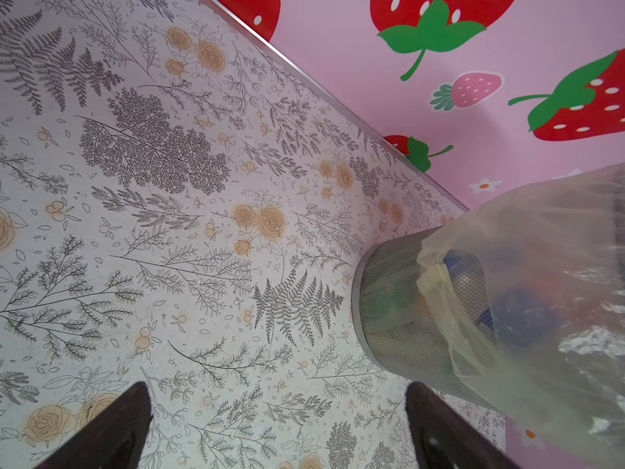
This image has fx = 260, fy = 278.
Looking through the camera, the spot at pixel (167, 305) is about 10.3 inches away.
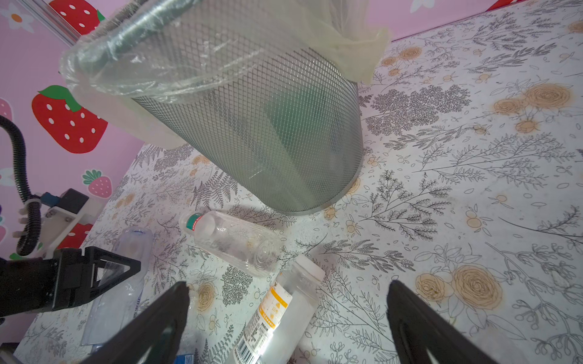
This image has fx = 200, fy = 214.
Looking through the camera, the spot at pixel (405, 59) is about 16.6 inches away.
